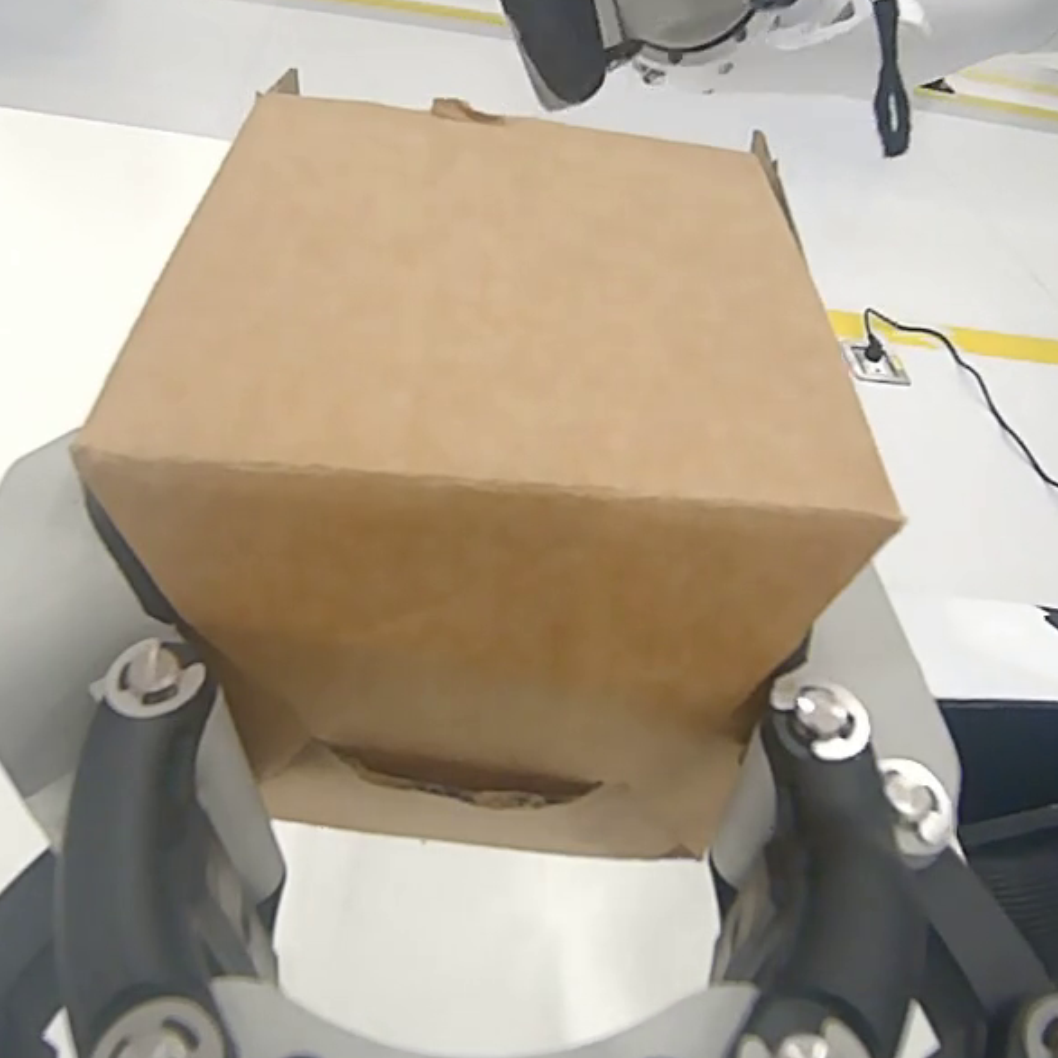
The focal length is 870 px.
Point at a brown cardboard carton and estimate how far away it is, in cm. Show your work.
Pixel: (486, 436)
Opposite edges: (91, 418), (887, 536)
Apparent size = √((887 − 91)² + (536 − 418)²) = 805 px
Real size ≈ 7.6 cm
Distance = focal length × real size / apparent size = 870 × 7.6 / 805 = 8.2 cm
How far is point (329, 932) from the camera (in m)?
0.290
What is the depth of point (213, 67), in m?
2.206
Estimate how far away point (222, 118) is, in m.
2.025
